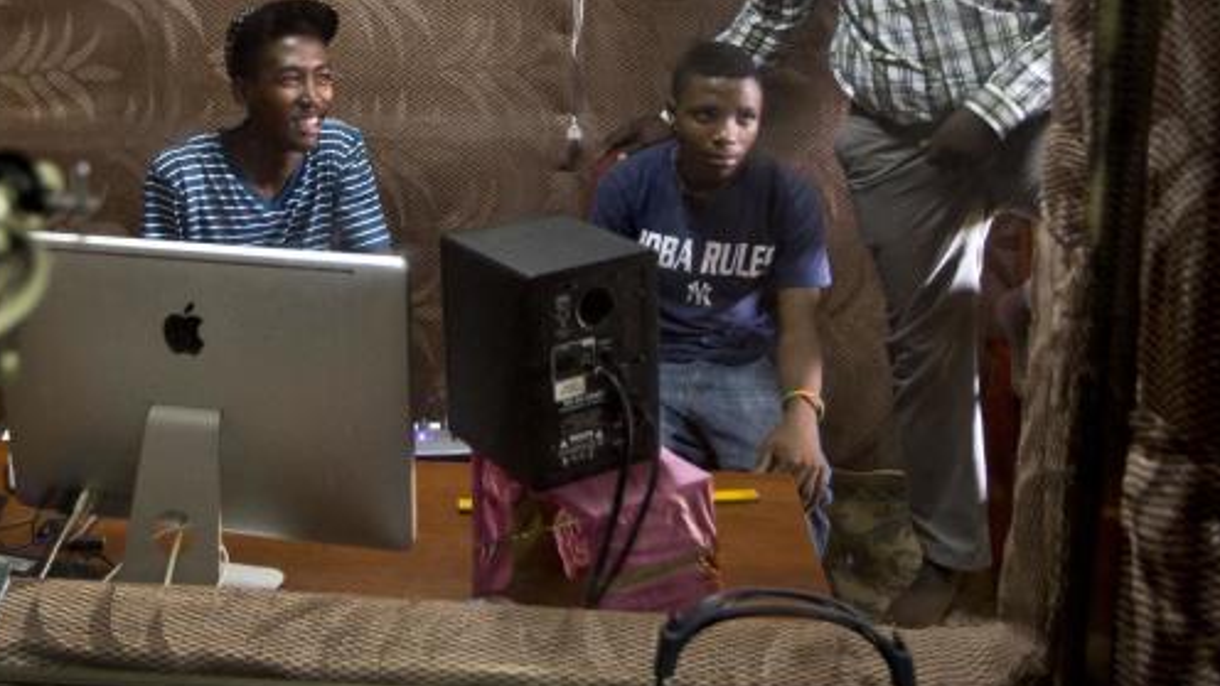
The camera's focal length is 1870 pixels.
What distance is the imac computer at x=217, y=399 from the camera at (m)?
2.74

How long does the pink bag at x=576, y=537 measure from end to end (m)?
0.35

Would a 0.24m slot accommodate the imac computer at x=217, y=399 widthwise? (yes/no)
no

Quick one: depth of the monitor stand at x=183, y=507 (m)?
2.73

